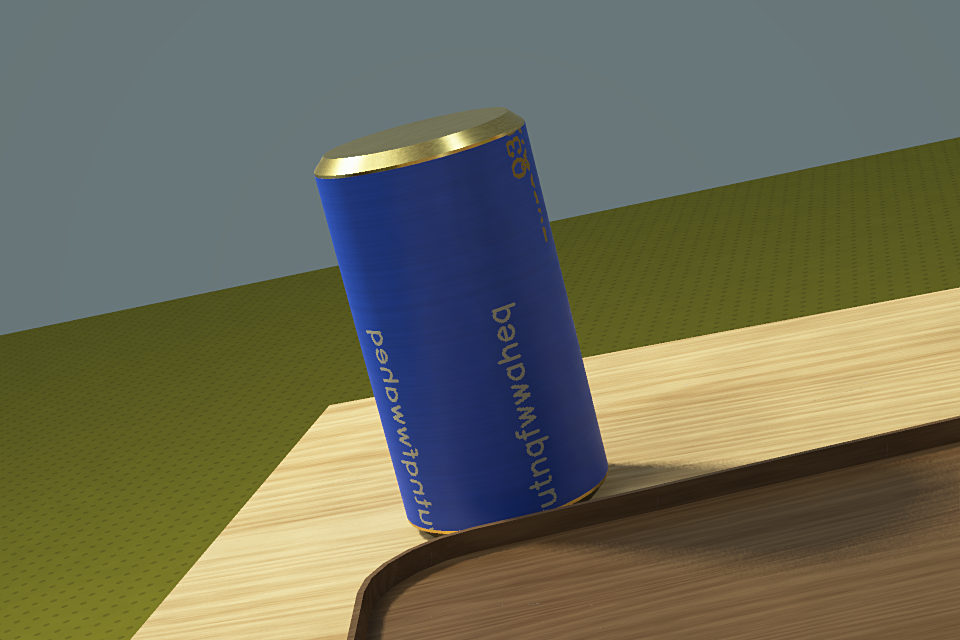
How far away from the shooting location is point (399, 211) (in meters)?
0.525

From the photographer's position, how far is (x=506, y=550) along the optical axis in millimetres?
529

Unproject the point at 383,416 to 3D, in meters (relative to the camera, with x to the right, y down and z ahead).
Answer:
(-0.030, 0.030, 0.559)

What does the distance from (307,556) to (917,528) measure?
0.200 metres

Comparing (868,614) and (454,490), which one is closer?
(868,614)

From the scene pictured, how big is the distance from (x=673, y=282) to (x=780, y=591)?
3652 mm

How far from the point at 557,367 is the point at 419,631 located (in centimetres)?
10.0

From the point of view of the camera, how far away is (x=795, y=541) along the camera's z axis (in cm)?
48.2

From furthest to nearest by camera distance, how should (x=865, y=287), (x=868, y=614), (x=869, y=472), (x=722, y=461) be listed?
(x=865, y=287)
(x=722, y=461)
(x=869, y=472)
(x=868, y=614)

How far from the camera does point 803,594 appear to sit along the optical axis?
448 millimetres

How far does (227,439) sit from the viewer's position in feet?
12.190

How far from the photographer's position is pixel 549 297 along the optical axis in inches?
21.47

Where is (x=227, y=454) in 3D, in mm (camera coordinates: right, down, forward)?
(-501, 267, 3603)

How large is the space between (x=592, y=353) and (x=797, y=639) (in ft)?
10.635

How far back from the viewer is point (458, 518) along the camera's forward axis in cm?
54.9

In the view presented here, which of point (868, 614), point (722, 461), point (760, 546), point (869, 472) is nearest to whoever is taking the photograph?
point (868, 614)

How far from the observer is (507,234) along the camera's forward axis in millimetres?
532

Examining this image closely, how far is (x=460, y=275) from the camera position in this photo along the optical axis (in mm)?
528

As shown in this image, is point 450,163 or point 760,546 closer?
point 760,546

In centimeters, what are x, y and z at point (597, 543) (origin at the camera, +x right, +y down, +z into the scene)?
(3.3, 6.4, 51.7)

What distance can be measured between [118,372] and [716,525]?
13.904 feet

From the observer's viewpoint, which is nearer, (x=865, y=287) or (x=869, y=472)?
(x=869, y=472)

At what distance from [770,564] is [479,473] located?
10.5 cm
